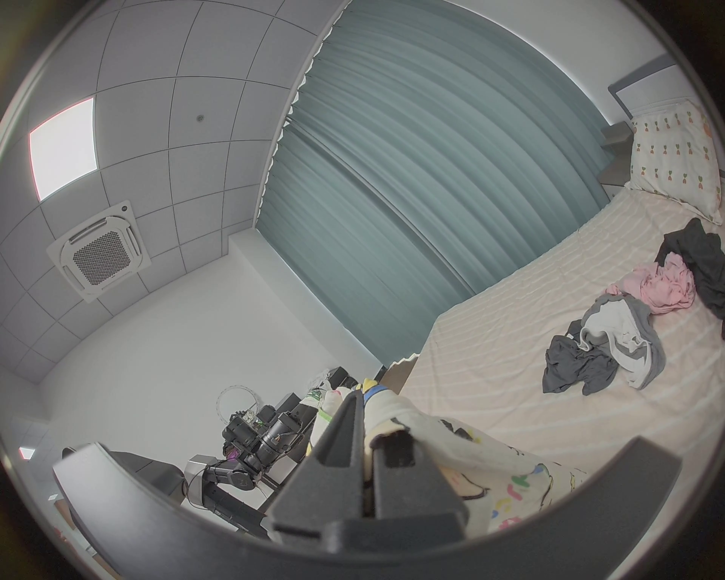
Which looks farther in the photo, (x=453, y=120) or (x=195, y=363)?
(x=195, y=363)

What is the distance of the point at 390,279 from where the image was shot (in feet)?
6.229

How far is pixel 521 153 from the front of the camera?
87.0cm

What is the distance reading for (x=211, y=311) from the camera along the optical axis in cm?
216.6

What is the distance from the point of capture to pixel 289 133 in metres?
1.677

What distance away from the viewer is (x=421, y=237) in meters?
1.535

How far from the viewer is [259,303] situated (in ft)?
8.335

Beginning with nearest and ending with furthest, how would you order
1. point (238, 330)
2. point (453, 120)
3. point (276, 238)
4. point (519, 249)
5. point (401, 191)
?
1. point (453, 120)
2. point (519, 249)
3. point (401, 191)
4. point (238, 330)
5. point (276, 238)

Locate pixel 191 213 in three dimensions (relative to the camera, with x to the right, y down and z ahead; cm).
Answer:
(-189.3, -85.0, 165.3)

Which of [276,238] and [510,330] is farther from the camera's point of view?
[276,238]

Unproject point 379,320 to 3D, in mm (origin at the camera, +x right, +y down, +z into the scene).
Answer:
(202, 346, 2236)

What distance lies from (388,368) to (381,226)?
1892 millimetres

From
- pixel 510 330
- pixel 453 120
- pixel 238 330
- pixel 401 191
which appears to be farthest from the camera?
pixel 238 330

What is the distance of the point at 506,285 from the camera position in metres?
1.050

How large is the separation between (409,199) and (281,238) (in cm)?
184.6

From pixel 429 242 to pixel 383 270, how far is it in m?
0.543

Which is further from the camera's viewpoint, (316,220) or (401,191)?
(316,220)

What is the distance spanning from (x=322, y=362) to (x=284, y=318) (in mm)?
791

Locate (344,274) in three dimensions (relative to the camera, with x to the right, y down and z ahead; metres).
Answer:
(-0.194, -0.172, 2.195)

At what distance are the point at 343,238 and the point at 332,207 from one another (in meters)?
0.334

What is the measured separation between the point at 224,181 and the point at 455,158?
7.477ft

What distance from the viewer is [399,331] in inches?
84.67

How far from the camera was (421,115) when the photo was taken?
1.072 meters
